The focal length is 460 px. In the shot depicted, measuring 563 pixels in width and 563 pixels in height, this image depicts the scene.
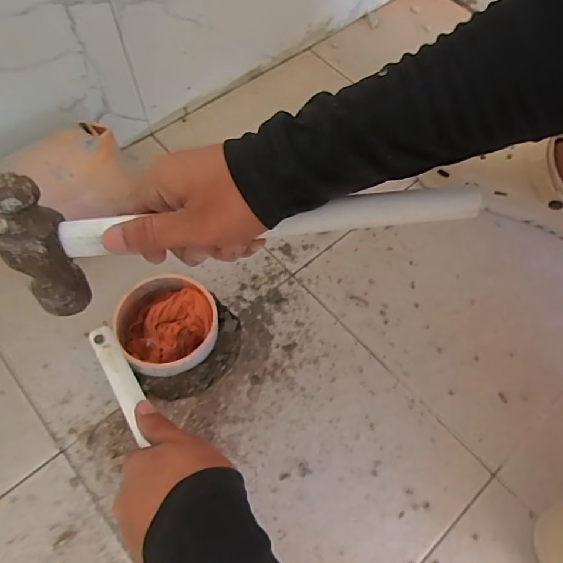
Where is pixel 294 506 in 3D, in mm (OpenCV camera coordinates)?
(12, 211, 433)

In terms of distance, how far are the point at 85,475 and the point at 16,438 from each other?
0.079 meters

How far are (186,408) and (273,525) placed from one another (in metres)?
0.140

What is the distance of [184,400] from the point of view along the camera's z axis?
1.586ft

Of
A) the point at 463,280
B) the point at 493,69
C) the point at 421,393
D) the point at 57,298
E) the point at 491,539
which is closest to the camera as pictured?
the point at 493,69

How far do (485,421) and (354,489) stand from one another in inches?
6.08

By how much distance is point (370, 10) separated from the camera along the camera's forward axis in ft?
2.580

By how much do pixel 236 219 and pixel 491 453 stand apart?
14.28 inches

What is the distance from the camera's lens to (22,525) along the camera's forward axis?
1.408ft

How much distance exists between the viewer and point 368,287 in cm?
54.5

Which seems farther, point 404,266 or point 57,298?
point 404,266

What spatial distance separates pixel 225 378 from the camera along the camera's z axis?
0.493 meters

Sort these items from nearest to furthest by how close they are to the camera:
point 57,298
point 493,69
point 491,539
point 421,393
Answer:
point 493,69, point 57,298, point 491,539, point 421,393

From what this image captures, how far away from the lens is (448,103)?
27.4 cm

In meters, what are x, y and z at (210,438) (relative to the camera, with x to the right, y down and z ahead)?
(-0.070, 0.156, 0.464)

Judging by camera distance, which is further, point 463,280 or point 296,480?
point 463,280

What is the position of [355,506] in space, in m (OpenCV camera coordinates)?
(0.070, 0.212, 0.432)

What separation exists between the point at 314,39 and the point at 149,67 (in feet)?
0.957

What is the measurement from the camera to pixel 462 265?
1.838 feet

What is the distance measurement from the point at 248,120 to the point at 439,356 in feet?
1.538

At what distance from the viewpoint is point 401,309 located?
53.3 cm

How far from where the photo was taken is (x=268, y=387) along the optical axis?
489mm

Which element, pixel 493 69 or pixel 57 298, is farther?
pixel 57 298
